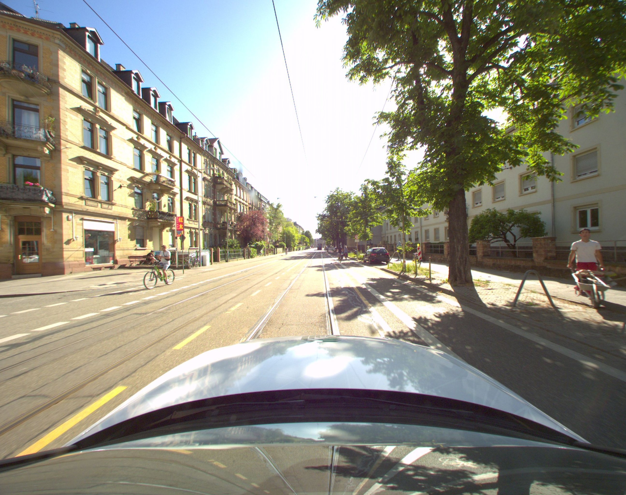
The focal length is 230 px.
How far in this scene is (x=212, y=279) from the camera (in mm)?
11479

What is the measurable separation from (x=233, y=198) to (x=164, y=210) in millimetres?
22826

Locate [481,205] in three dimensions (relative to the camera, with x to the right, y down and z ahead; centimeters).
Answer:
(1539, -372, 2193)

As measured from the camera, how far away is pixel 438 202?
28.0 ft

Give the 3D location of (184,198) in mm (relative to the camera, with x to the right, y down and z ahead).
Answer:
(-16473, -5785, 29064)

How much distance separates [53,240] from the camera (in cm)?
1504

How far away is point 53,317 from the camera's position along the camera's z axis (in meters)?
5.31

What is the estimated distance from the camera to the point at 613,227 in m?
12.1

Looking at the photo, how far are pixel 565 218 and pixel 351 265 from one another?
45.1 feet

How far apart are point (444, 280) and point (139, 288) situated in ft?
38.6

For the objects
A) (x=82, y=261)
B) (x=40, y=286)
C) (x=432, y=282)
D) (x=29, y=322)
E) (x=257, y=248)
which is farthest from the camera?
(x=257, y=248)

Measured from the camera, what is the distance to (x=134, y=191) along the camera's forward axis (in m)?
21.6

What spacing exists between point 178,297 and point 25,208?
51.7 feet

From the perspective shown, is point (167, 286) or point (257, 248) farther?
point (257, 248)

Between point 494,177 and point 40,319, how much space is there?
45.2 ft

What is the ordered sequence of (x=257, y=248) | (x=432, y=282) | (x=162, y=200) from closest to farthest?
1. (x=432, y=282)
2. (x=162, y=200)
3. (x=257, y=248)

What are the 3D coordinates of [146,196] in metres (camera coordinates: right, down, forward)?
(-16.64, -4.80, 22.84)

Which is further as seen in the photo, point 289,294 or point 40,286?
point 40,286

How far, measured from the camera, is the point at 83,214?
54.4 ft

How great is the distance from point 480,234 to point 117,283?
21.5 metres

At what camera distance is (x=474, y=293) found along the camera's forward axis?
22.5 ft

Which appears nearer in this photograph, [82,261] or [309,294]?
[309,294]

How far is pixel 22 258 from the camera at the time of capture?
14508 mm
